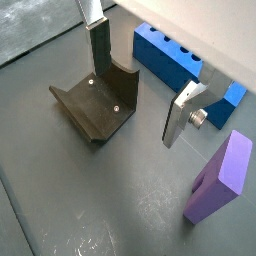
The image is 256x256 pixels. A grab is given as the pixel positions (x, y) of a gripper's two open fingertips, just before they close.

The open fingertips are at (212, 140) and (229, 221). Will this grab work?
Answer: Yes

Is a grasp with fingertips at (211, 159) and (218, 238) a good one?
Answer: No

